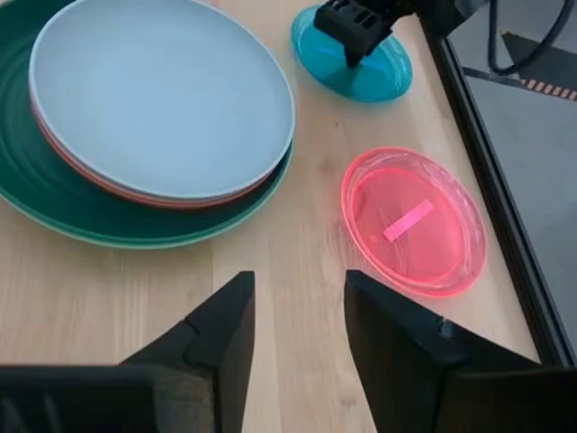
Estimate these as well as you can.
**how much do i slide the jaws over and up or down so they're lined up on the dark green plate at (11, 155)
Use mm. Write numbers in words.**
Left by one hundred seventy-seven millimetres, then up by five millimetres

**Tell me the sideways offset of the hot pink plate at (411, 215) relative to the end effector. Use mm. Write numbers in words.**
Right by one hundred thirty-five millimetres

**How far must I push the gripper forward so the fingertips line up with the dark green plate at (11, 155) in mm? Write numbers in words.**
One hundred sixty millimetres

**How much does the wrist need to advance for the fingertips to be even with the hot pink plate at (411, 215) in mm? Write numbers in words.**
Two hundred fifty-six millimetres

